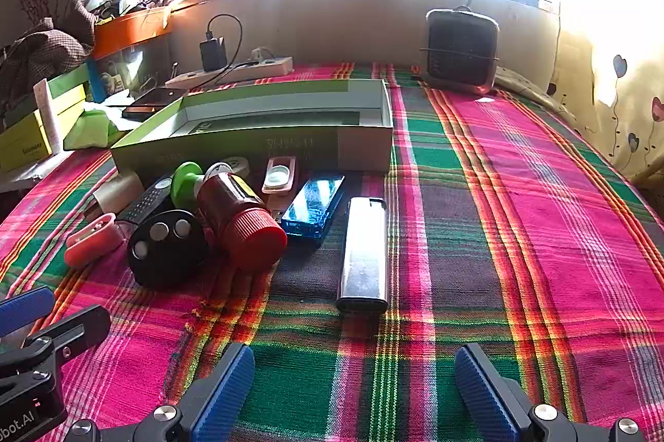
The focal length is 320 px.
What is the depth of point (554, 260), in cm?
15.9
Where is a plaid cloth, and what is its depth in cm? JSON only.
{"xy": [535, 239], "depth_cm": 17.3}
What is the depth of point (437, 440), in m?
0.098
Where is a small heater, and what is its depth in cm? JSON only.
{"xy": [460, 51], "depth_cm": 36.9}
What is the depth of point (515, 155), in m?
0.256
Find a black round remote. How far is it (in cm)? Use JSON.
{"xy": [165, 250], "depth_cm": 14.3}
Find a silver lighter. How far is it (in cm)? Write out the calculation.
Position in the image: (364, 255)
Endpoints: (343, 253), (388, 254)
Size in pixels = sqrt((388 - 343)**2 + (254 - 253)**2) = 45 px
Physical size ~ 2.1 cm
Distance from the camera = focal length * physical size / size in pixels = 320 * 2.1 / 45 = 14.9 cm
